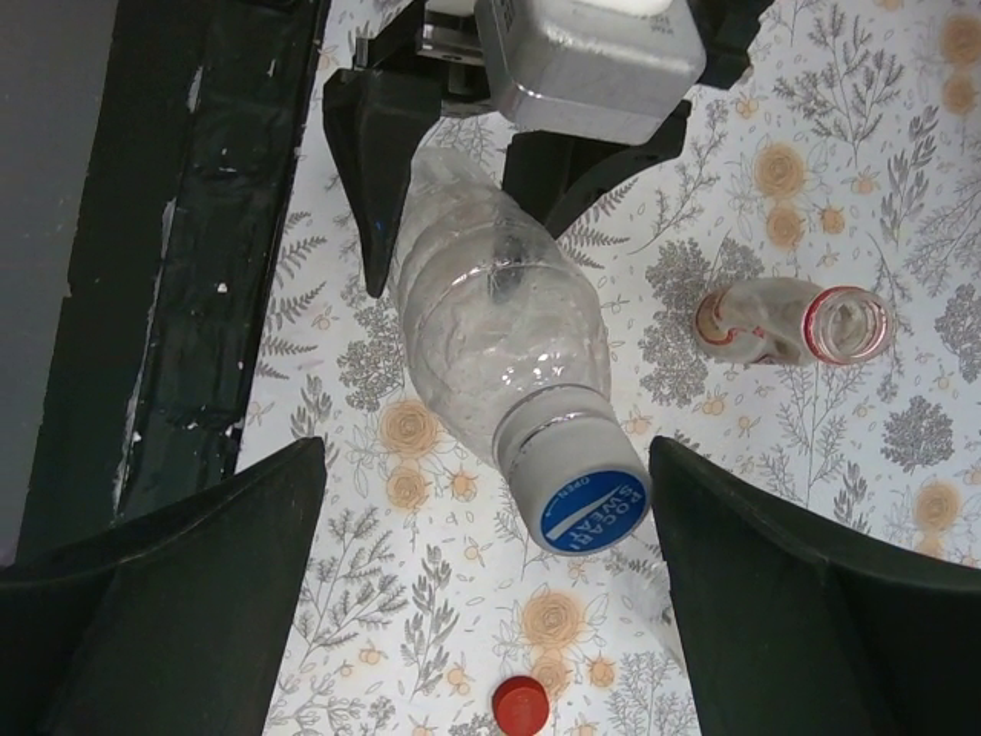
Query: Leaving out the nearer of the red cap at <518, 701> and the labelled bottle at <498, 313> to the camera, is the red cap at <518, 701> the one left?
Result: yes
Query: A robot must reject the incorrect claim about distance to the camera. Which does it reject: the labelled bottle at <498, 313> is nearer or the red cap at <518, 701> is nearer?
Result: the red cap is nearer
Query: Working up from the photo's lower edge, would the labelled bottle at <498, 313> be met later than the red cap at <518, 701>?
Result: yes
